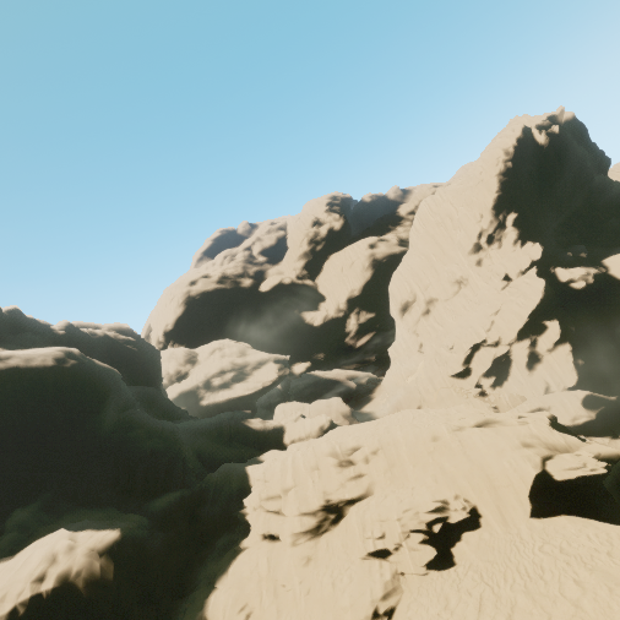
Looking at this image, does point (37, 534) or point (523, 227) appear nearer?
point (37, 534)

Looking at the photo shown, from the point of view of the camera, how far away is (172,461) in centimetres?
3602

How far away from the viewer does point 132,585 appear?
2385 cm

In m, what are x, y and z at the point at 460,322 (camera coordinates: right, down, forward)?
(25.39, 2.09, 67.13)

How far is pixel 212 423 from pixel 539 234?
5690 centimetres

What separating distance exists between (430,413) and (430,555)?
64.9 feet

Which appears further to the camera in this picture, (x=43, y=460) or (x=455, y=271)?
(x=455, y=271)

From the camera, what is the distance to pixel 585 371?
51.5 metres

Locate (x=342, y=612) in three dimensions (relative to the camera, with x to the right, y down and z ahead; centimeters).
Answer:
(143, 1344, 1801)

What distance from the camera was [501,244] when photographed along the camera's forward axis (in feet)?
210

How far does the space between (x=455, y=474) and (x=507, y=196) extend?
171ft

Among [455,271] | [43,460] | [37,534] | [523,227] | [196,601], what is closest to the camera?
[196,601]

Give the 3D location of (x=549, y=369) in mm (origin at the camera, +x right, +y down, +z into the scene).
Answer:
(31864, 7837, 53200)

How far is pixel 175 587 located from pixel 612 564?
24.4m

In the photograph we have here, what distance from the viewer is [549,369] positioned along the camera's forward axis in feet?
175

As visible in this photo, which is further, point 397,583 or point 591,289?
point 591,289

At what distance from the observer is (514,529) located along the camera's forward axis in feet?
60.8

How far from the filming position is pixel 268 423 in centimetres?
5288

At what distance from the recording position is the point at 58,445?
33.0 meters

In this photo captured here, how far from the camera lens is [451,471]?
23.0 meters

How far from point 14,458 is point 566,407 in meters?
58.2

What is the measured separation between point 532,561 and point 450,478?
20.8 ft

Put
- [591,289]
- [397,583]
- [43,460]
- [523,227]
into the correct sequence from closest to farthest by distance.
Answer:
[397,583]
[43,460]
[591,289]
[523,227]
